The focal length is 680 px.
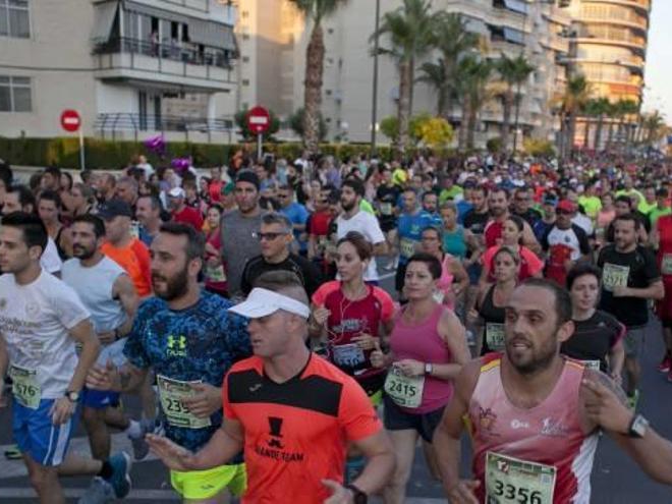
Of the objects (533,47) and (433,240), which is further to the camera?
(533,47)

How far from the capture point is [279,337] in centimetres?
278

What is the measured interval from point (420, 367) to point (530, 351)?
1.72 m

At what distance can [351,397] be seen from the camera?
2.78 metres

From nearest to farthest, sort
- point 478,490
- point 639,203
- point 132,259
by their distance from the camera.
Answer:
point 478,490
point 132,259
point 639,203

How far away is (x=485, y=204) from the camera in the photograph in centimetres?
977

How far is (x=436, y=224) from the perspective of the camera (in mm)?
8253

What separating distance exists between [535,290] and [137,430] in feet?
12.9

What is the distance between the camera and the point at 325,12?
3100cm

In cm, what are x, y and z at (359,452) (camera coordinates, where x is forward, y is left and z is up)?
(295, -10, -87)

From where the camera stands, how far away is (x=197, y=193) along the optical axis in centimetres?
1298

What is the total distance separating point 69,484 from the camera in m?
5.02

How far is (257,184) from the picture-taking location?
6776mm

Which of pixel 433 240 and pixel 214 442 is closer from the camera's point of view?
pixel 214 442

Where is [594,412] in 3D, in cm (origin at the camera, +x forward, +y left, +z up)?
(235, -91, -56)

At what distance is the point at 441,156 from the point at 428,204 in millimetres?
38411

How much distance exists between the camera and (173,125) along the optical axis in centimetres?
3709

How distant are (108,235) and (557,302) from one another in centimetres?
420

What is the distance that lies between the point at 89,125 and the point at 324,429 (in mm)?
33706

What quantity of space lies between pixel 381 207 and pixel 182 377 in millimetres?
10107

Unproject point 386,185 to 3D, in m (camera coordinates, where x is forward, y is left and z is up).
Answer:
(15.57, -1.16, 1.52)

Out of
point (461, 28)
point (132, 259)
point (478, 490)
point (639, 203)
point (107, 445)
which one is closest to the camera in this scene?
point (478, 490)
